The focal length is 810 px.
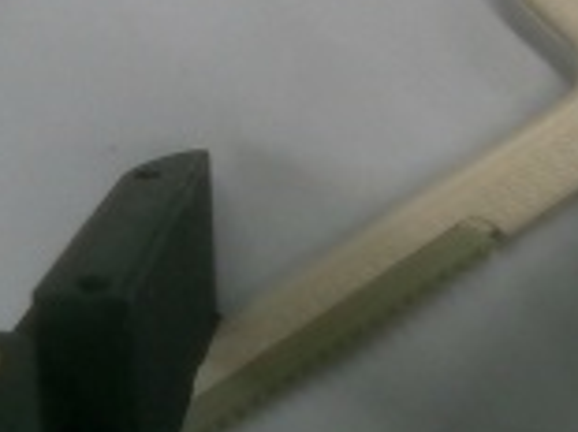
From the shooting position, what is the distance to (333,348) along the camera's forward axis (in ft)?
0.295

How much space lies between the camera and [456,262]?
0.284ft

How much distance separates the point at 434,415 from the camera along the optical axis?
0.292ft

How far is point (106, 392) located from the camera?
2.70 inches

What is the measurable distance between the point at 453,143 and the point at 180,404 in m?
0.039

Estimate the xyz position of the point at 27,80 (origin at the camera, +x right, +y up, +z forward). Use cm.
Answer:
(-2.9, 1.5, 9.2)

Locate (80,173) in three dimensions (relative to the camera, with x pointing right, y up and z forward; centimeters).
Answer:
(-2.3, 0.5, 9.3)

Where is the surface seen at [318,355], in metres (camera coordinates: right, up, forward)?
(0.004, -0.015, 0.090)

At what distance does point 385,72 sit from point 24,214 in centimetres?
4.4

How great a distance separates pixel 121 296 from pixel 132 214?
0.53 inches

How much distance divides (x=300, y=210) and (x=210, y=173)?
11mm

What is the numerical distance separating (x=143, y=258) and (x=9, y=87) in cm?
3.3

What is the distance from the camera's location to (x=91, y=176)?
0.304 ft

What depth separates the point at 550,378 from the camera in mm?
87

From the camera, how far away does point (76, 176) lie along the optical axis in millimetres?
93

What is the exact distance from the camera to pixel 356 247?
0.290ft

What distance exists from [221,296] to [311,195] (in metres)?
0.015

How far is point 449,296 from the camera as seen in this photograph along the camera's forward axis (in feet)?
0.288
